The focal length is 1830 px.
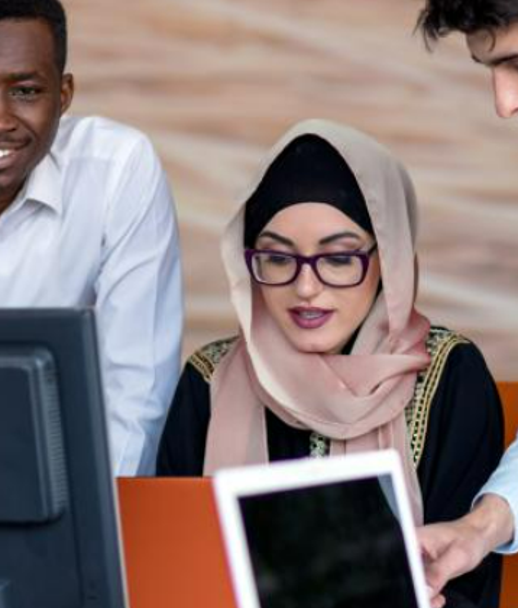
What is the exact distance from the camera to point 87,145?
117 inches

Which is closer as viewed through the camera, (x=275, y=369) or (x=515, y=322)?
(x=275, y=369)

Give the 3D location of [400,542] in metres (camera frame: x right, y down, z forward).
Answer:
(0.13, 0.22, 1.70)

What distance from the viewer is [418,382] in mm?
2776

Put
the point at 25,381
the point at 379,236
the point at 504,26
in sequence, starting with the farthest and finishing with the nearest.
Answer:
the point at 379,236 → the point at 504,26 → the point at 25,381

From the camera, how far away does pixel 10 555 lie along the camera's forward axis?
1.81 m

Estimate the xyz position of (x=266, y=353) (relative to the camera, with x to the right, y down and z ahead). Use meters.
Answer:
(0.01, 0.08, 2.86)

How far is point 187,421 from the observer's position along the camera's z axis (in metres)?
2.87

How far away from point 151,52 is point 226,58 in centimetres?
22

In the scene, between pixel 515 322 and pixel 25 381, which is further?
pixel 515 322

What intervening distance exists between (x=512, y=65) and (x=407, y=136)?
10.4 feet

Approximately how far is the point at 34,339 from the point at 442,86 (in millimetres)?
3749

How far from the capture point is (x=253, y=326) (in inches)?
114

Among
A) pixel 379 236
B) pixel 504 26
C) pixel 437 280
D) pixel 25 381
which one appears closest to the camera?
pixel 25 381

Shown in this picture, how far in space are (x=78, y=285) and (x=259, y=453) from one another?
0.43m

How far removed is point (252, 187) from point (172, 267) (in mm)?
227

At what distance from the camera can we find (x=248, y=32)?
5.41 metres

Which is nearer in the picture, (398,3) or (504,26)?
(504,26)

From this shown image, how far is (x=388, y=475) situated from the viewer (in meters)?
1.72

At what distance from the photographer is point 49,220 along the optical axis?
2.96 meters

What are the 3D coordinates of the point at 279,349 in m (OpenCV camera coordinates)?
(0.03, 0.07, 2.86)

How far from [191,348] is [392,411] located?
2697 mm

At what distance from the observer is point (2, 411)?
1.77 metres
